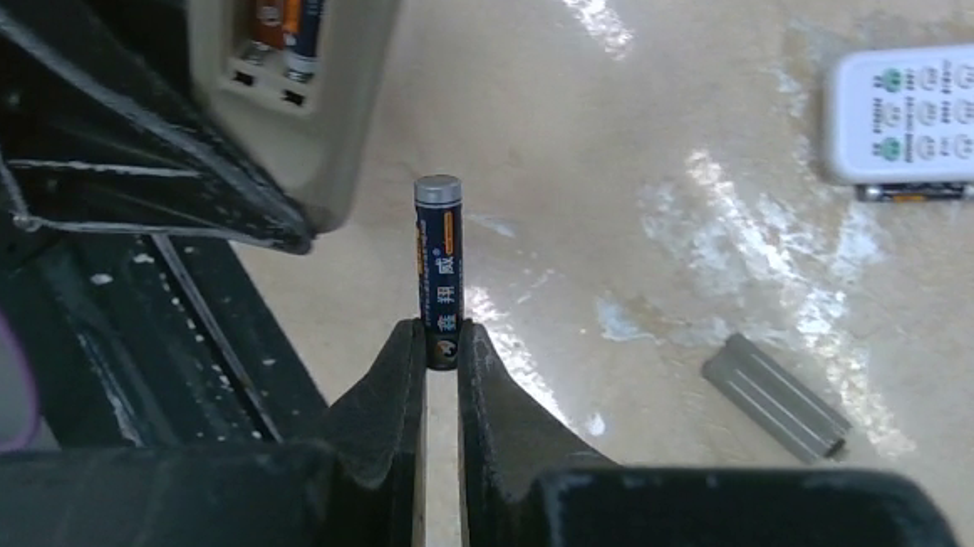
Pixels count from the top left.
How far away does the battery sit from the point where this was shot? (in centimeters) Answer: 14
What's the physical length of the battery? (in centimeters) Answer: 4
